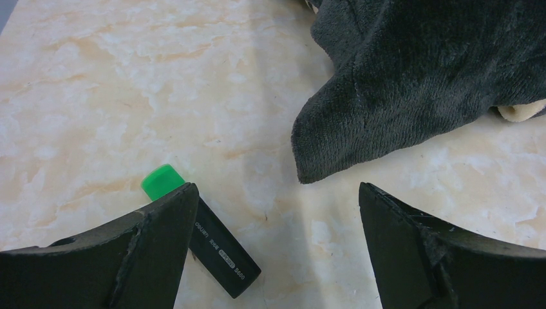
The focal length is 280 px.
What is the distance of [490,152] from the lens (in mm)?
230

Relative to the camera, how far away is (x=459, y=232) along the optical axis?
0.085 meters

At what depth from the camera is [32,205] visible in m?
0.208

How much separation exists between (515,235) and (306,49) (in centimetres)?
23.8

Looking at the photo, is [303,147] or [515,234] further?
[515,234]

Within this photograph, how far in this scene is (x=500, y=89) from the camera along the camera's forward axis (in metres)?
0.167

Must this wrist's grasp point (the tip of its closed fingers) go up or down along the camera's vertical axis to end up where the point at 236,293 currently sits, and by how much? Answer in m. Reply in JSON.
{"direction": "down", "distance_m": 0.067}

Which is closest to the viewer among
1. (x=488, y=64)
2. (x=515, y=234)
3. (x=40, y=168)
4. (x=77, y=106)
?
(x=488, y=64)

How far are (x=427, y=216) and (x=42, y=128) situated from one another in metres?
0.300

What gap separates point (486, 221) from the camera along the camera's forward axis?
0.664 ft

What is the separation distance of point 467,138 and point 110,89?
32.7 cm

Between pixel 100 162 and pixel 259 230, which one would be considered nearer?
pixel 259 230

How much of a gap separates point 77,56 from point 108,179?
0.519ft

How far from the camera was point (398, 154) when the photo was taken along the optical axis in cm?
22.9

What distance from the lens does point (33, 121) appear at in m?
0.245

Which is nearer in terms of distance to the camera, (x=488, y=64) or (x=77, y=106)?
(x=488, y=64)

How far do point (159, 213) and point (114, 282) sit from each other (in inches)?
1.19

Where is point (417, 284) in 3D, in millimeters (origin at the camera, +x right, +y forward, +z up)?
(44, 87, -41)

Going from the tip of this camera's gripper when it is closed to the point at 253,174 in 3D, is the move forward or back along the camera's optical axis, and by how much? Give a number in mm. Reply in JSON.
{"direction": "forward", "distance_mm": 71}

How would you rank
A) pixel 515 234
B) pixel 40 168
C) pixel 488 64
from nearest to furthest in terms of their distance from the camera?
pixel 488 64
pixel 515 234
pixel 40 168

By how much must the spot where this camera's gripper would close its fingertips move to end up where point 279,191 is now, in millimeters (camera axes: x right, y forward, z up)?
(1, 65, -9)

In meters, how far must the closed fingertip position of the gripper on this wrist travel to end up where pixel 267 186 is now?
0.067

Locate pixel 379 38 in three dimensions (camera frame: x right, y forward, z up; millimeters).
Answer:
(50, 135, 57)

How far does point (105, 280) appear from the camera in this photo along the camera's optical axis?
0.069m

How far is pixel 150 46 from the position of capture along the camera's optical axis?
0.959 feet

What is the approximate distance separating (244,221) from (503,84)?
187 mm

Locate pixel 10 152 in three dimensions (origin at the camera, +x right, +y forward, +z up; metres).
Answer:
(-0.223, 0.230, 0.002)
